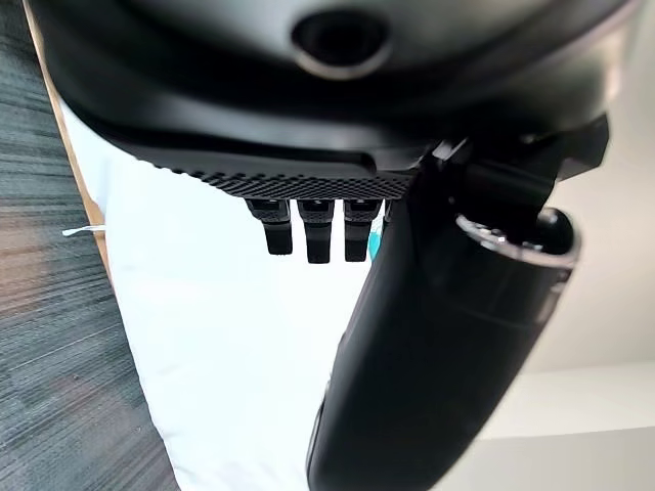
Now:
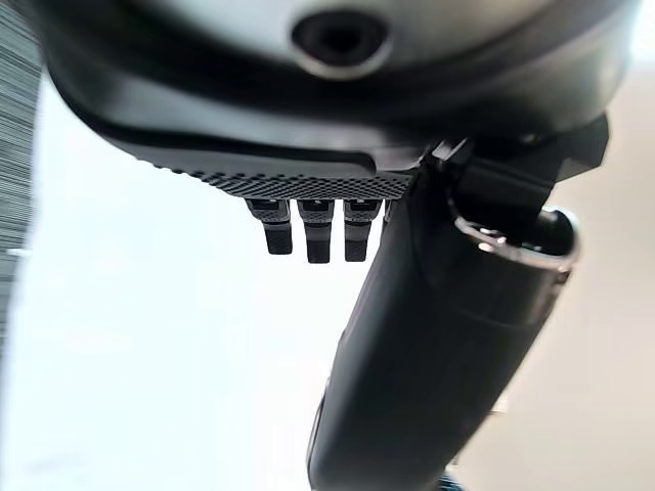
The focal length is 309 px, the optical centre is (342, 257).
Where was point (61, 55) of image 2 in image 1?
on the gripper
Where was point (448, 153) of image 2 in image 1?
on the gripper
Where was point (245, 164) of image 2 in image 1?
on the gripper
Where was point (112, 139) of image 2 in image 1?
on the gripper
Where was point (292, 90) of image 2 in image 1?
on the gripper
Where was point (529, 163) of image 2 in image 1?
on the gripper
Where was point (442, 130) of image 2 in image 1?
on the gripper
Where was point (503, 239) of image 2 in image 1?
on the gripper
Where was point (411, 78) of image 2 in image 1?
on the gripper
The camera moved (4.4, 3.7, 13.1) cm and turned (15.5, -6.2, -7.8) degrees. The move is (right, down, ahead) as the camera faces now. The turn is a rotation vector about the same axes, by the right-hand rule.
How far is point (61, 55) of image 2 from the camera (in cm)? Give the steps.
In image 1: it moves with the camera, so can't triangulate
Estimated depth ≈ 4.3 cm
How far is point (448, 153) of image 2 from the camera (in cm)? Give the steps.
In image 1: it moves with the camera, so can't triangulate
Estimated depth ≈ 6.0 cm
